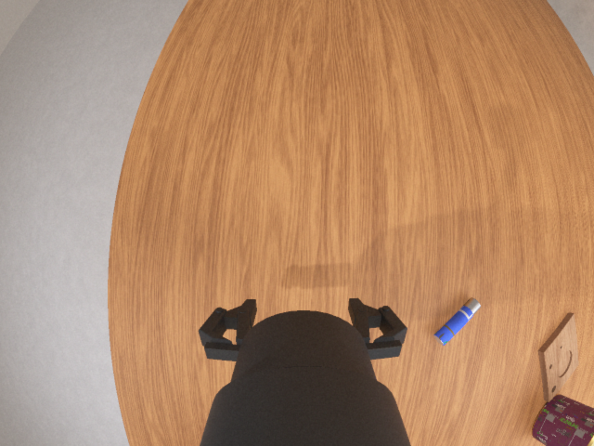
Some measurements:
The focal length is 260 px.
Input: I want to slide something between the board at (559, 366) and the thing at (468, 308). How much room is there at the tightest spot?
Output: 5.5 inches.
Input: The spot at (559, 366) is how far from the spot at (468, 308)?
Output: 8.7 inches.
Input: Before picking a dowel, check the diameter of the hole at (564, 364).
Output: 1.5 inches.
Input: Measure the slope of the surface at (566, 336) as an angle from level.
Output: 0°.
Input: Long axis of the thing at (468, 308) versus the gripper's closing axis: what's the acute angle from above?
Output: 36°.
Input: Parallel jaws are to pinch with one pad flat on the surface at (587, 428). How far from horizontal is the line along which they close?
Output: 0°.
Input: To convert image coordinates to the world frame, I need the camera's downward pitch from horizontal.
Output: 82°.
